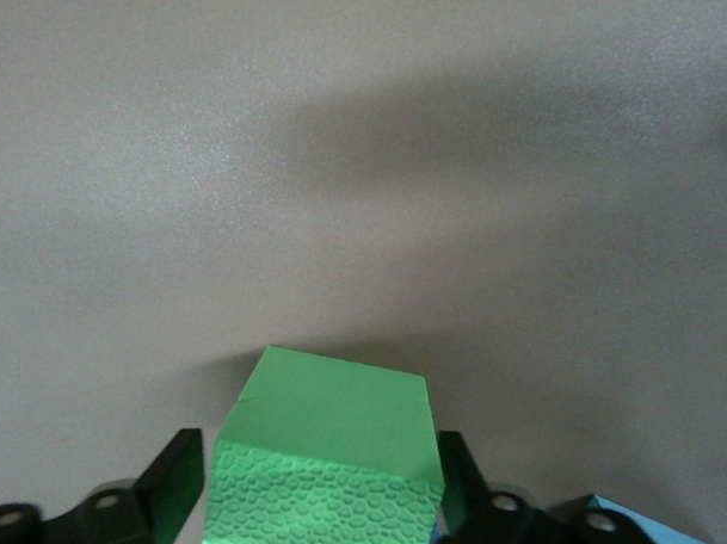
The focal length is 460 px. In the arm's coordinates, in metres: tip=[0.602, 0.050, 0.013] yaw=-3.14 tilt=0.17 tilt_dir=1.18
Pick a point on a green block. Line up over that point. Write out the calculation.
Green block: pixel (327, 476)
Spot straight below the gripper: (319, 466)
Gap right in the picture ≈ 0.008 m
Gap up in the picture ≈ 0.026 m (as if seen from straight overhead; perspective puts the point's pixel below the landing spot)
Picture right, in the arm's axes = (cos(yaw), sin(yaw)) = (cos(-3.14), sin(-3.14)) = (-1.000, -0.002)
Picture up, in the arm's axes = (-sin(yaw), cos(yaw)) = (0.002, -1.000)
Move = gap right * picture right + gap up * picture up = 0.008 * (-1.000, -0.002) + 0.026 * (0.002, -1.000) = (-0.008, -0.026) m
New position = tip + move = (0.602, 0.050) + (-0.008, -0.026) = (0.594, 0.024) m
Distance to move = sqrt((-0.008)^2 + (-0.026)^2) = 0.027 m
Lined up before the move (within 0.02 m)? 0.027 >= 0.02, so no
